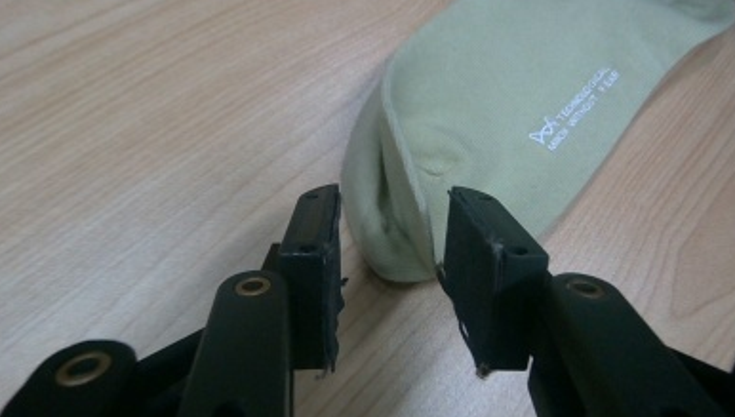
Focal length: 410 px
| distance from the point at (576, 326) to the point at (128, 299) (millimetres) | 113 |
| the point at (576, 326) camera range (millimetres) | 61 |
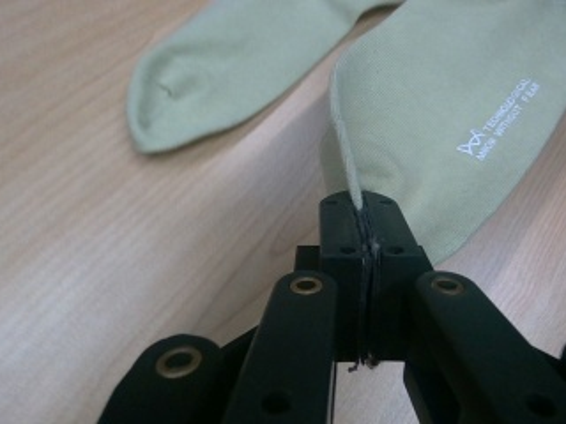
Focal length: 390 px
| distance from the point at (188, 121) to the point at (466, 62) (millimetres) | 129 |
| the point at (405, 246) camera range (millimetres) | 82 |
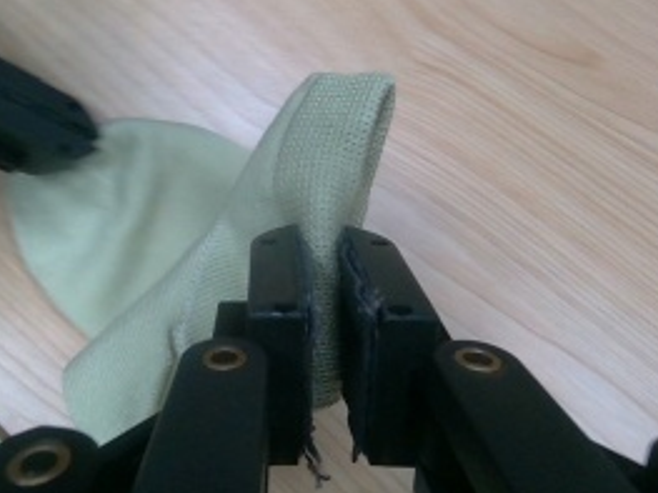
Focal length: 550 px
| distance from the point at (376, 196) to the point at (384, 186) (millimetres) | 5 |
| the point at (384, 186) camera range (millimetres) | 184 |
